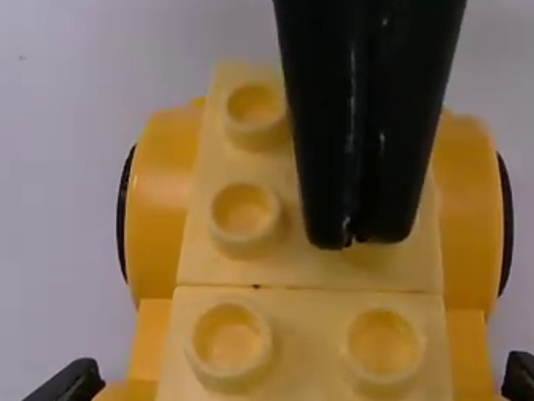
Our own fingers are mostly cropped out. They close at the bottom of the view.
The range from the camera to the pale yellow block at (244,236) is 3 in.
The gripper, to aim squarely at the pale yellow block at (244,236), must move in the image up.
